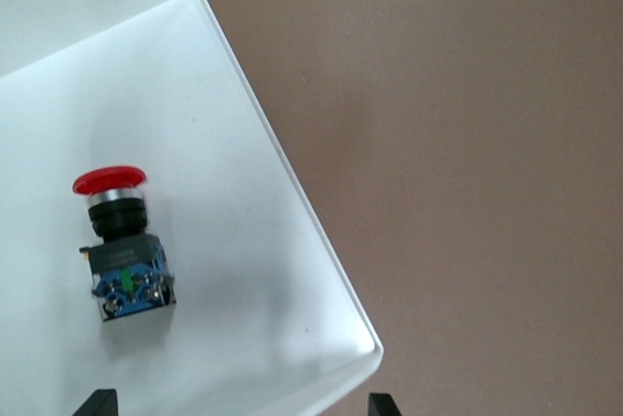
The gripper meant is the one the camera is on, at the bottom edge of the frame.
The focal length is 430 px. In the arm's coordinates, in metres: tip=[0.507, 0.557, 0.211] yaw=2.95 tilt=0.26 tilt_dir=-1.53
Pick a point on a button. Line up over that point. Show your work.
Button: pixel (118, 247)
Going straight down, the gripper lands at: (263, 371)
Gap right in the image ≈ -0.073 m
Gap up in the image ≈ 0.068 m
Image right, in the arm's axes = (cos(yaw), sin(yaw)) = (cos(2.95), sin(2.95)) = (-0.982, 0.190)
Image up, in the arm's axes = (-sin(yaw), cos(yaw)) = (-0.190, -0.982)
Move = gap right × image right + gap up × image up = -0.073 × (-0.982, 0.190) + 0.068 × (-0.190, -0.982) = (0.059, -0.081) m
New position = tip + move = (0.507, 0.557) + (0.059, -0.081) = (0.566, 0.476) m
Length of the move = √(0.059² + (-0.081)²) = 0.100 m
Lined up already (within 0.02 m)? 0.100 ≥ 0.02, so no
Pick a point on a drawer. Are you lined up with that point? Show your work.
Drawer: pixel (9, 159)
Going straight down, the gripper lands at: (263, 371)
Gap right in the image ≈ -0.158 m
Gap up in the image ≈ 0.130 m
Image right, in the arm's axes = (cos(yaw), sin(yaw)) = (cos(2.95), sin(2.95)) = (-0.982, 0.190)
Image up, in the arm's axes = (-sin(yaw), cos(yaw)) = (-0.190, -0.982)
Move = gap right × image right + gap up × image up = -0.158 × (-0.982, 0.190) + 0.130 × (-0.190, -0.982) = (0.130, -0.158) m
New position = tip + move = (0.507, 0.557) + (0.130, -0.158) = (0.637, 0.399) m
Length of the move = √(0.130² + (-0.158)²) = 0.205 m
Lined up (within 0.02 m)? 0.205 ≥ 0.02, so no
